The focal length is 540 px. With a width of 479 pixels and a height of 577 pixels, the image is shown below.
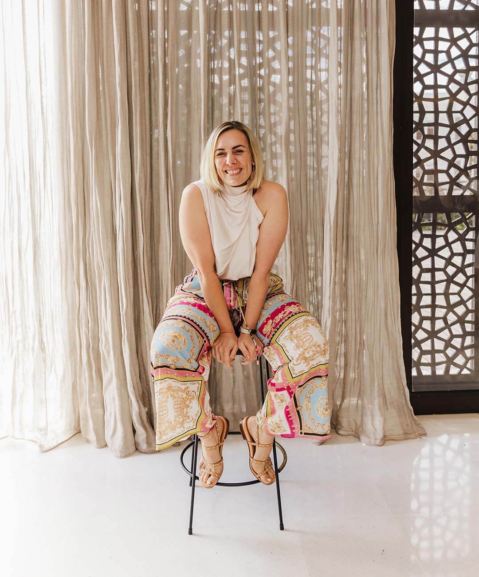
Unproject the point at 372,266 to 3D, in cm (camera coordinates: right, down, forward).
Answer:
(66, -11, 265)

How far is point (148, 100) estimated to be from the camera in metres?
2.49

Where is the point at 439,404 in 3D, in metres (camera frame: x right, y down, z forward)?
(1.07, 0.62, 2.87)

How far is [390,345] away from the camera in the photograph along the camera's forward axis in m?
2.69

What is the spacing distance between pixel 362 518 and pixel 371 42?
2.07 meters

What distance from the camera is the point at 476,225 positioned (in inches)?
110

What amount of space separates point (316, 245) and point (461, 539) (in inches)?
55.5

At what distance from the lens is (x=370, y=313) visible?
8.75 ft

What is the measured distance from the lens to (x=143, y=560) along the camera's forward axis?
177cm

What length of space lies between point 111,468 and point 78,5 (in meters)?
2.09

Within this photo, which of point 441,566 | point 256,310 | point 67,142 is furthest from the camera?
point 67,142

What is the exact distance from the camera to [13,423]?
8.63 feet

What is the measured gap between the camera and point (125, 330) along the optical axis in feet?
8.26

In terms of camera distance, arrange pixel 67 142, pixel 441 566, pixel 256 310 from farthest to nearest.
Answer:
1. pixel 67 142
2. pixel 256 310
3. pixel 441 566

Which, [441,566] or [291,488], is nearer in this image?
[441,566]

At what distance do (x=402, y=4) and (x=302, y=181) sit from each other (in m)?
0.98

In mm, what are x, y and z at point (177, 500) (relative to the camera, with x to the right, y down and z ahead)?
(-245, 839, 2129)

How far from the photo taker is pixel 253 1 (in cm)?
249

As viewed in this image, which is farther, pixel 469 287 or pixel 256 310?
pixel 469 287

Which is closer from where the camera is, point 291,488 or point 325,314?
point 291,488

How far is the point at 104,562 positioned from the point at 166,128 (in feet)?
5.90

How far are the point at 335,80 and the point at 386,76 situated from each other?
241mm

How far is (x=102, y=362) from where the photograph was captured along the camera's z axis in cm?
258
